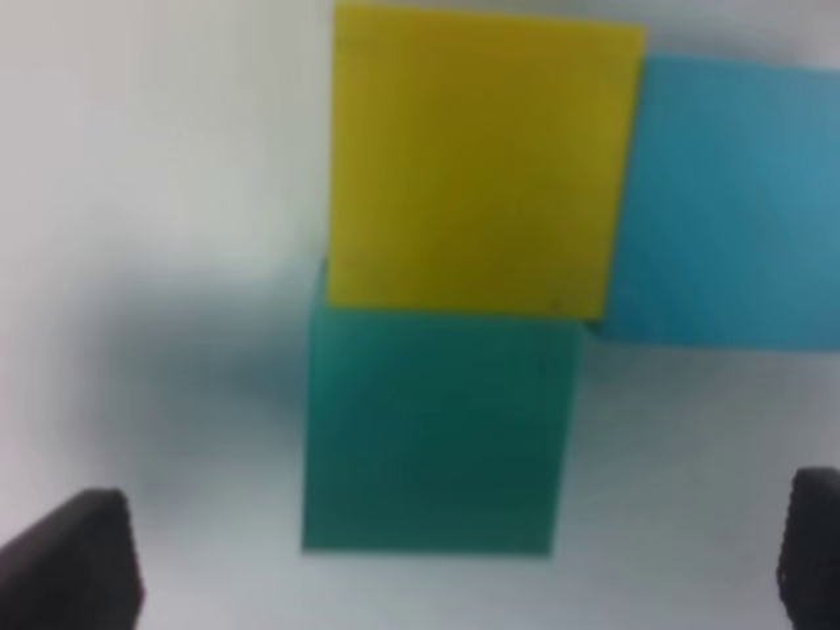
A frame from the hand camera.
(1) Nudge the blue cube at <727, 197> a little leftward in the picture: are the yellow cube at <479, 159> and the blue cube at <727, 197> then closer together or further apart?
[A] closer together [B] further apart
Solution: [A] closer together
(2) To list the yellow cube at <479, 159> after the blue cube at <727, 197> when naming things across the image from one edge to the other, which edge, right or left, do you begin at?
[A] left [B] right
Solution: [B] right
